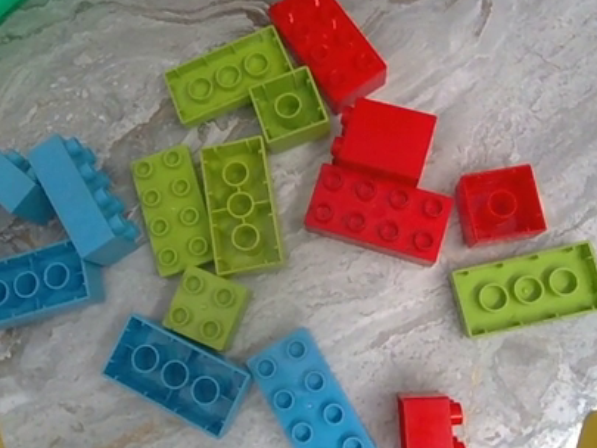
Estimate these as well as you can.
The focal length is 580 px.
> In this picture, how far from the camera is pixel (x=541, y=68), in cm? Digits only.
29.9
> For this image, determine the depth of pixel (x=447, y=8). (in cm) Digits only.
31.1
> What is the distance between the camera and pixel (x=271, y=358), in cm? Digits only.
25.8
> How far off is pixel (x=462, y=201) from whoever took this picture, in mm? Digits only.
272
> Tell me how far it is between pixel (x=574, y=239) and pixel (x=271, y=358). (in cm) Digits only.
15.5
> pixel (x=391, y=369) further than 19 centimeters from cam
yes
